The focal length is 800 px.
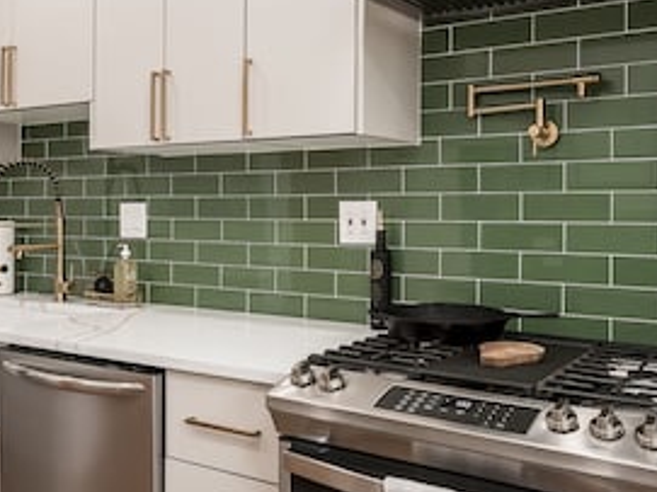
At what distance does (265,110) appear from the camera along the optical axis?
6.93 ft

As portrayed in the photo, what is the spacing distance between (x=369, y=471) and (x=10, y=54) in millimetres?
1985

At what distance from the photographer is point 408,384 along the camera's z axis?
1.55 m

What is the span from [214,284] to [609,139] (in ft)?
4.42

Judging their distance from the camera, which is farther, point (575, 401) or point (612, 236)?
point (612, 236)

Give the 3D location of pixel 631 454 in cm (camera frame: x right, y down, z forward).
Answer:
(46, 32, 123)

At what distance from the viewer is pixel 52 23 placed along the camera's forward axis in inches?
102

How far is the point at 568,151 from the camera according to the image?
199cm

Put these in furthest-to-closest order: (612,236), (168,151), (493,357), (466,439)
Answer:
(168,151) > (612,236) > (493,357) > (466,439)

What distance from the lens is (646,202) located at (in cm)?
190

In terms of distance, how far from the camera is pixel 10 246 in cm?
314

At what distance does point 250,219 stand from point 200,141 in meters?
0.38

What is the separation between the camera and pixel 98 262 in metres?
2.96

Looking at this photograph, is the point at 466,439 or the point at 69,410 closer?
the point at 466,439

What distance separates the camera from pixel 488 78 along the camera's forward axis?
82.5 inches

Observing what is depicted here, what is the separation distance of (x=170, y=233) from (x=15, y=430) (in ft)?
2.80

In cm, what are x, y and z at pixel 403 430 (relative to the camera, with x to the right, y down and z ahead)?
(13, 33, 144)

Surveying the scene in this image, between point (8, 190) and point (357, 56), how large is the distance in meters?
1.93

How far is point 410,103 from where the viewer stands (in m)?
2.19

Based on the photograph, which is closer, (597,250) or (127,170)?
(597,250)

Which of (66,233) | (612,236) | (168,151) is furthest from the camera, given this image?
(66,233)

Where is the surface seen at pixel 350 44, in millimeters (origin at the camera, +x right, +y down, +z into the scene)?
(54, -503, 1965)

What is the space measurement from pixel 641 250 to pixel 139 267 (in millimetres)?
1699
